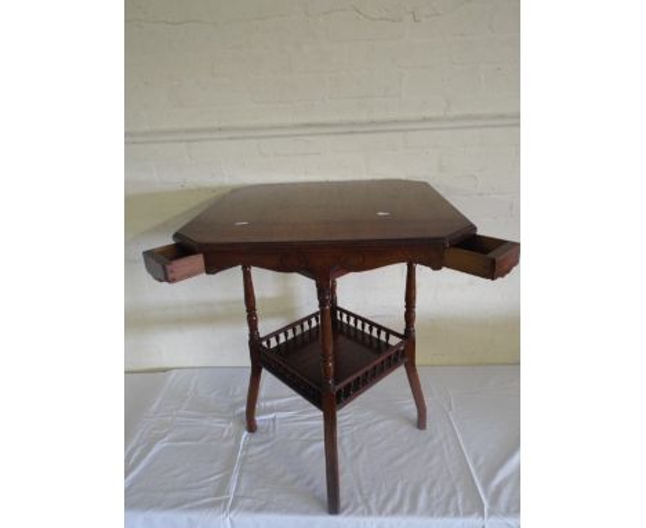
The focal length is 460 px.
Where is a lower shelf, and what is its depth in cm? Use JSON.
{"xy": [349, 355], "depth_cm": 149.5}
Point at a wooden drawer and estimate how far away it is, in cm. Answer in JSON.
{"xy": [483, 256], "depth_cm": 96.2}
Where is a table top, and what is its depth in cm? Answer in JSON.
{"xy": [327, 216], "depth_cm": 119.6}
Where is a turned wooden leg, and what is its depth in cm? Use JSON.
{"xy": [327, 394], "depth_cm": 128.2}
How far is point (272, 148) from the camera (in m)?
1.684
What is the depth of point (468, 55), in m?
1.564
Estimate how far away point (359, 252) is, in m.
1.049
